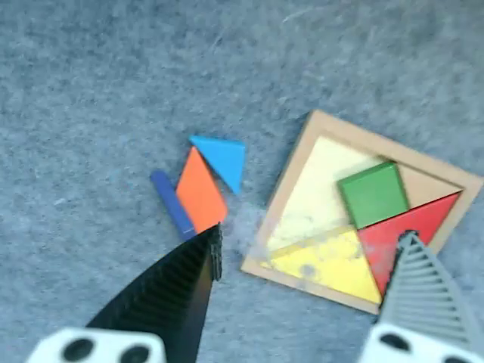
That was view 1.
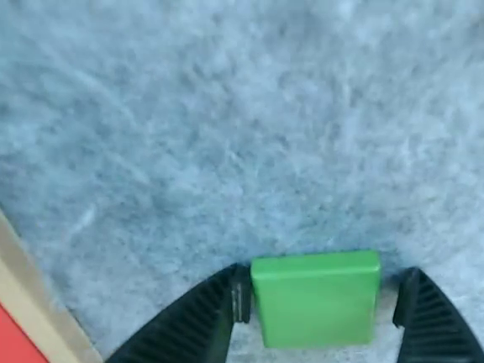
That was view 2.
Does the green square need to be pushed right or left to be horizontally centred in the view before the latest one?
left

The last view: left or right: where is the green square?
right

